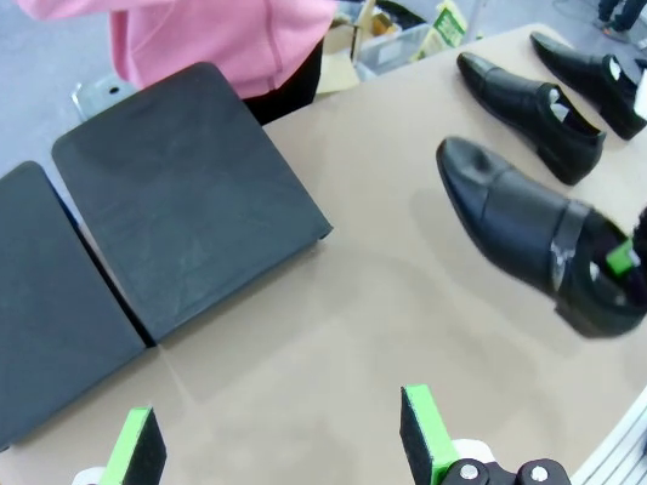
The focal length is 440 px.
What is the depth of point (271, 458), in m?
0.429
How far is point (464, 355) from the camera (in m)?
0.459
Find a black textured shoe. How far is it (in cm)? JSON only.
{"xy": [543, 237], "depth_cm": 35.4}
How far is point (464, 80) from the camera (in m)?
0.609
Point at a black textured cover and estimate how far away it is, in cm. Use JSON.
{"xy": [192, 204], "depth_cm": 44.2}
